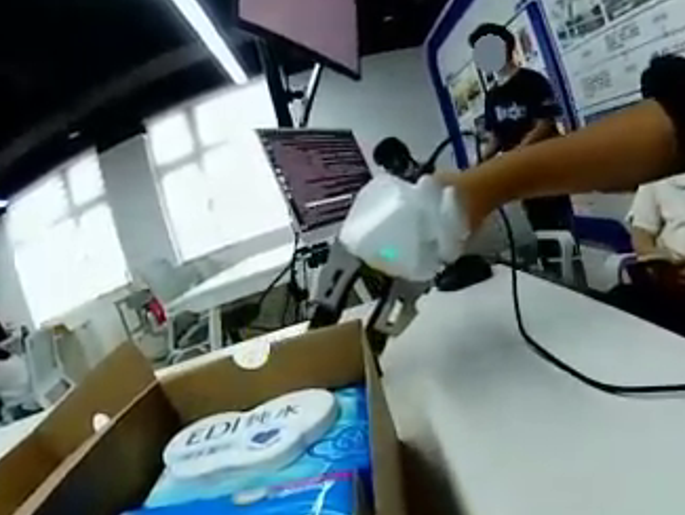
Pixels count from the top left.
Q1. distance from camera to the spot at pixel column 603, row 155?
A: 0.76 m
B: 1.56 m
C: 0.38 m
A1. C

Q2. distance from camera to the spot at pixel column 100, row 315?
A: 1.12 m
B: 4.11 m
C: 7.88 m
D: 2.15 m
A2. B

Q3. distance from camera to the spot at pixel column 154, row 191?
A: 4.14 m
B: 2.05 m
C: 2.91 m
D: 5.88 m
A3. A

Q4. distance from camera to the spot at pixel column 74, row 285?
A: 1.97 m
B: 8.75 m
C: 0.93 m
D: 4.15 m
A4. D

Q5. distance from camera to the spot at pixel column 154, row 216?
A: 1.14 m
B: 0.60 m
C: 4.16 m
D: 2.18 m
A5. C

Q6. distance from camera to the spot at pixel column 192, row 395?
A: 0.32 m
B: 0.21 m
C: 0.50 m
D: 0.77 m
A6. A

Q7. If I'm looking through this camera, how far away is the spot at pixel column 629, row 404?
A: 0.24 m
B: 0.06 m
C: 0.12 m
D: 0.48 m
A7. A

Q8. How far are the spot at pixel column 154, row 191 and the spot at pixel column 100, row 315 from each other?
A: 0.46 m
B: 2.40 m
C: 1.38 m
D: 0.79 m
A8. C

